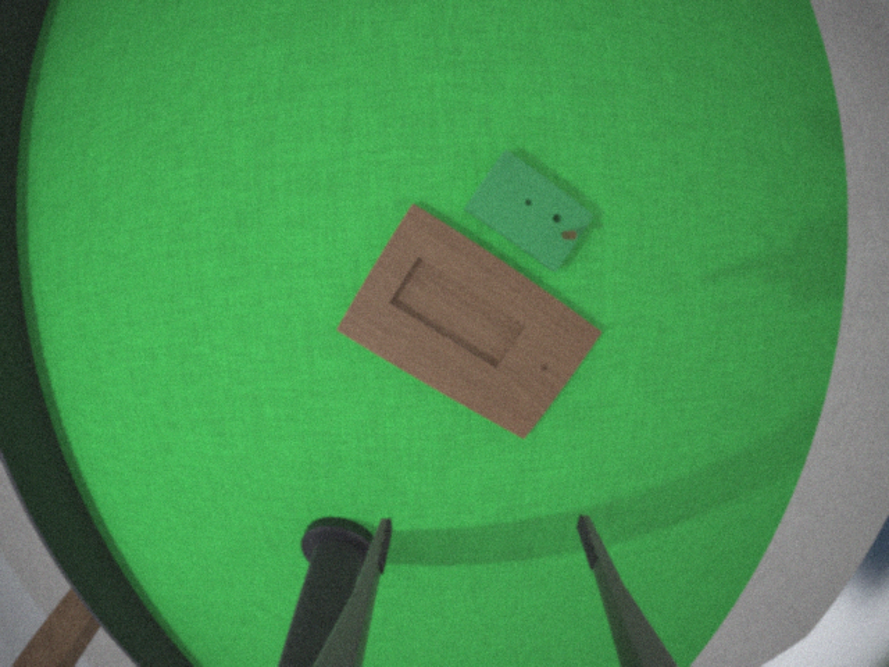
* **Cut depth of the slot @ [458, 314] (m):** 0.007
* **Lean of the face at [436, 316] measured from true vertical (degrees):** 90
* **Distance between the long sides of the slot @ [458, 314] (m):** 0.046
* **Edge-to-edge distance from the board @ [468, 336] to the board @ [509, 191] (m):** 0.018
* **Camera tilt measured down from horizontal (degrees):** 76
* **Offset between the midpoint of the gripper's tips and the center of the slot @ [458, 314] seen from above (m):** 0.032
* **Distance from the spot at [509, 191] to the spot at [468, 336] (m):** 0.130
